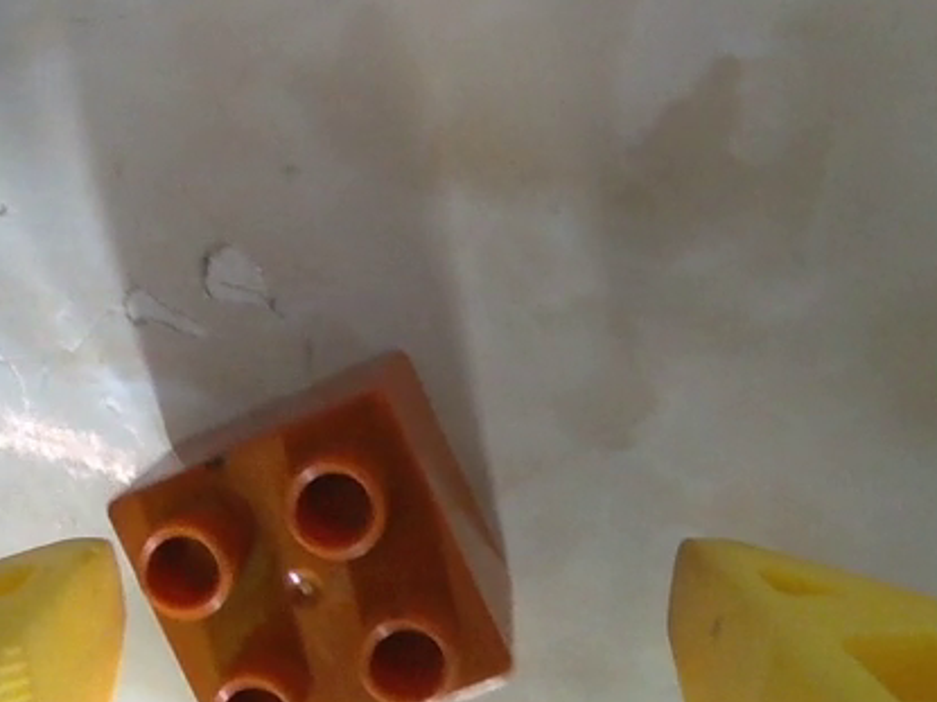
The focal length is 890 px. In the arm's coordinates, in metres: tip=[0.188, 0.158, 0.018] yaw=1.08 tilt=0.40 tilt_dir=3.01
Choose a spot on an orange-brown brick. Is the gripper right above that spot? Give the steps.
Orange-brown brick: pixel (319, 565)
Going straight down, the gripper lands at: (399, 584)
Gap right in the image: about -0.007 m
Gap up in the image: about 0.005 m
Image right, in the arm's axes = (cos(yaw), sin(yaw)) = (cos(1.08), sin(1.08)) = (0.471, 0.882)
Image up, in the arm's axes = (-sin(yaw), cos(yaw)) = (-0.882, 0.471)
Move = gap right * image right + gap up * image up = -0.007 * (0.471, 0.882) + 0.005 * (-0.882, 0.471) = (-0.008, -0.004) m
Target = tip + move = (0.188, 0.158) + (-0.008, -0.004) = (0.180, 0.154) m
Length of the move = sqrt((-0.008)^2 + (-0.004)^2) = 0.009 m
Lined up (within 0.02 m)? 0.009 < 0.02, so yes
